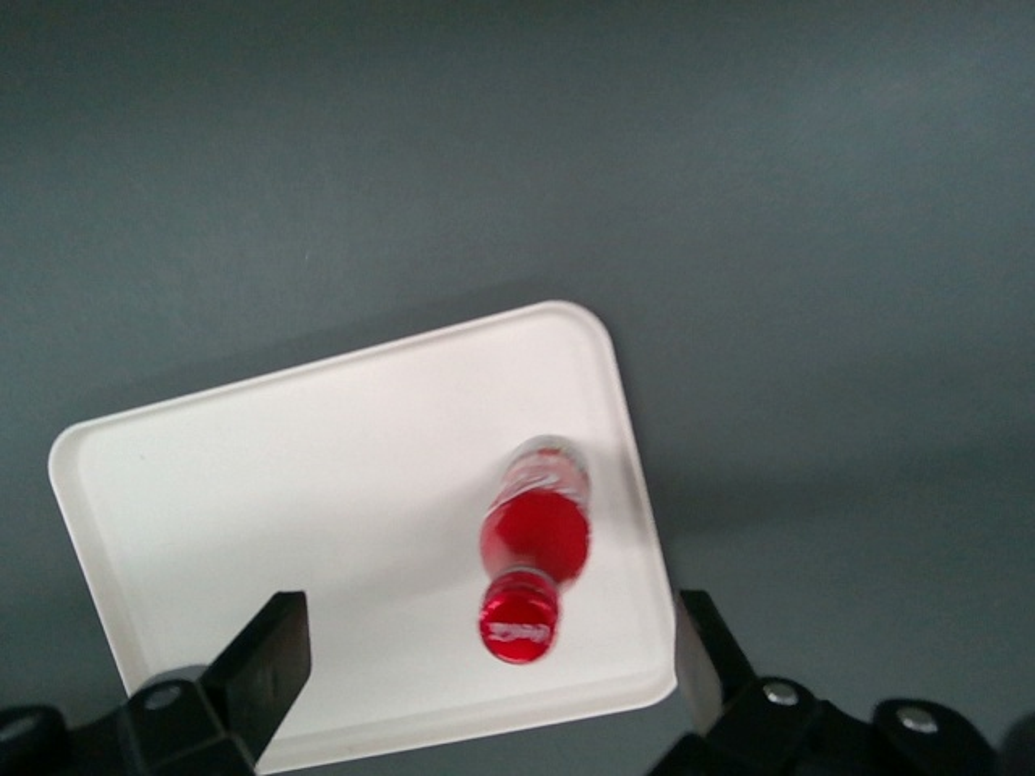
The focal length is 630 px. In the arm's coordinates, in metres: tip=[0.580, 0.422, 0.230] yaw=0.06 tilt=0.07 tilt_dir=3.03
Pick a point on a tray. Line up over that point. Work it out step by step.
Tray: pixel (322, 484)
Going straight down, the gripper lands at: (537, 430)
Error right in the image ≈ -0.137 m
Error up in the image ≈ -0.034 m
Image right, in the arm's axes = (cos(yaw), sin(yaw)) = (cos(0.06), sin(0.06)) = (0.998, 0.060)
Image up, in the arm's axes = (-sin(yaw), cos(yaw)) = (-0.060, 0.998)
Move = error right · image right + error up · image up = -0.137 · (0.998, 0.060) + (-0.034) · (-0.060, 0.998) = (-0.135, -0.042) m
Goal = tip + move = (0.580, 0.422) + (-0.135, -0.042) = (0.445, 0.380) m
Distance to move = √((-0.135)² + (-0.042)²) = 0.141 m
Lined up before moving (within 0.02 m)? 0.141 ≥ 0.02, so no
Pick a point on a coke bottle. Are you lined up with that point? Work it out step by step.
Coke bottle: pixel (529, 558)
Going straight down, the gripper lands at: (537, 430)
Error right in the image ≈ 0.004 m
Error up in the image ≈ -0.025 m
Image right, in the arm's axes = (cos(yaw), sin(yaw)) = (cos(0.06), sin(0.06)) = (0.998, 0.060)
Image up, in the arm's axes = (-sin(yaw), cos(yaw)) = (-0.060, 0.998)
Move = error right · image right + error up · image up = 0.004 · (0.998, 0.060) + (-0.025) · (-0.060, 0.998) = (0.005, -0.025) m
Goal = tip + move = (0.580, 0.422) + (0.005, -0.025) = (0.585, 0.397) m
Distance to move = √(0.005² + (-0.025)²) = 0.025 m
Lined up (within 0.02 m)? 0.025 ≥ 0.02, so no
